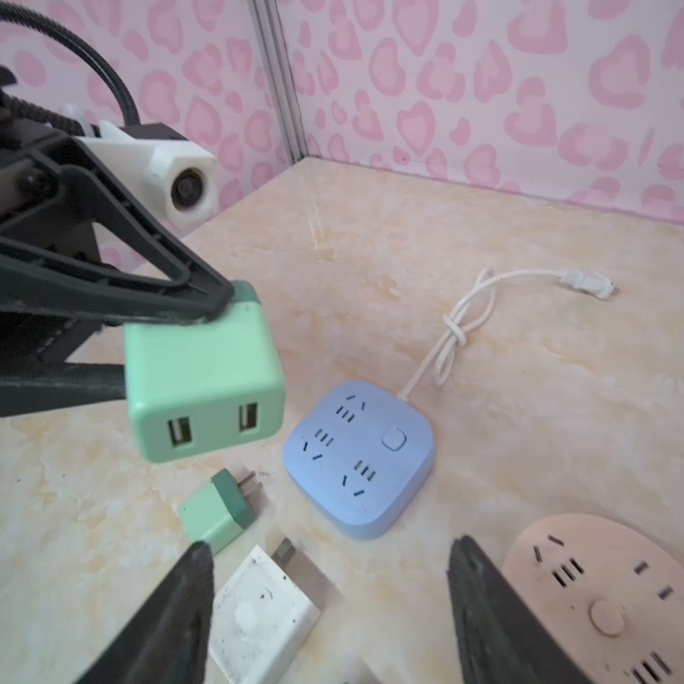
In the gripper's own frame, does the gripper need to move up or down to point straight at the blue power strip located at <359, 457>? Down
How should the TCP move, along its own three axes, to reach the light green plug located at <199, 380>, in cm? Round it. Left: 3 cm; up: 4 cm; forward: 2 cm
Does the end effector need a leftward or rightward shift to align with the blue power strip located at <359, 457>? Right
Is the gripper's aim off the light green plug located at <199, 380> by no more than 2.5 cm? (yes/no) No
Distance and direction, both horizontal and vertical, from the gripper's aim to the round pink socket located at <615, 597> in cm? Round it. Right: 15 cm; down: 11 cm
